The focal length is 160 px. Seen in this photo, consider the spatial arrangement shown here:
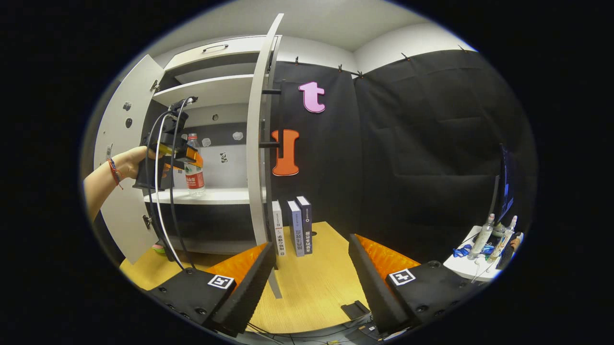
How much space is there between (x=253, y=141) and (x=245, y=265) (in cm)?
15.2

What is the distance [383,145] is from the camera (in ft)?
2.892

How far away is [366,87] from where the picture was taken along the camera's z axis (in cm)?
90.9

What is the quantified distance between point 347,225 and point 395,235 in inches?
15.25

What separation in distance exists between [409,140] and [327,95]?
0.656m

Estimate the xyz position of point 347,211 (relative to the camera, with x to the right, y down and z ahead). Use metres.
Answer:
(0.298, 0.292, 1.074)

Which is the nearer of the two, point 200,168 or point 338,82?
point 200,168

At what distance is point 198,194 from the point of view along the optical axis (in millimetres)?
385

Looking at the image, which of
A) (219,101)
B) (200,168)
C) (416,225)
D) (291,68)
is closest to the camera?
(200,168)

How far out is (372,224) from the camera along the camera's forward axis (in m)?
0.991

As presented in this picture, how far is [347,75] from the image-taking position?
0.935 metres

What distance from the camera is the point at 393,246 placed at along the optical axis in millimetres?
820

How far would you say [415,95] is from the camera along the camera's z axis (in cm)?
61.3

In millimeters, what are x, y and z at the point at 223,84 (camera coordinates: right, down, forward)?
(-331, -413, 428)

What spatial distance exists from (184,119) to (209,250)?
512mm

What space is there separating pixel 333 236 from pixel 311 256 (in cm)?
23.8

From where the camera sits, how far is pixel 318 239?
0.803 meters

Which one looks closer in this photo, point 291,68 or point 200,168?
point 200,168

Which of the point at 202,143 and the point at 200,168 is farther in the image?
the point at 202,143

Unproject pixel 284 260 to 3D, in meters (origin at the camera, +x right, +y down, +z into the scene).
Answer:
(-0.104, 0.431, 0.588)

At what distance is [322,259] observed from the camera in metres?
0.604

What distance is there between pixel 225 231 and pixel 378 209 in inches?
37.04

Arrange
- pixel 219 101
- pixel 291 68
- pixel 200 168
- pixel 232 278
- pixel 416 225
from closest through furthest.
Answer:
1. pixel 232 278
2. pixel 200 168
3. pixel 219 101
4. pixel 416 225
5. pixel 291 68
